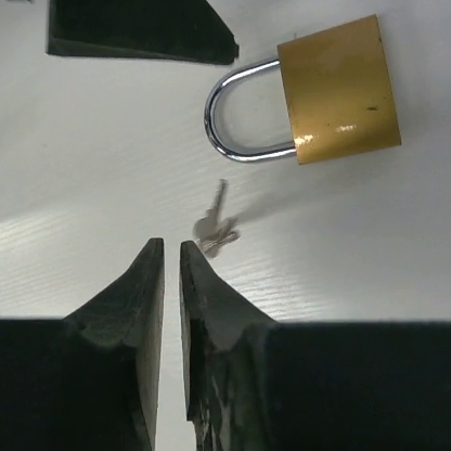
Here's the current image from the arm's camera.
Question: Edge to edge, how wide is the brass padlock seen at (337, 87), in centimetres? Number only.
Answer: 6.4

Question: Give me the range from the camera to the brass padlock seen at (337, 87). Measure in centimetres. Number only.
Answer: 21.1

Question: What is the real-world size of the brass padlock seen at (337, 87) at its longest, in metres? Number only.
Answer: 0.099

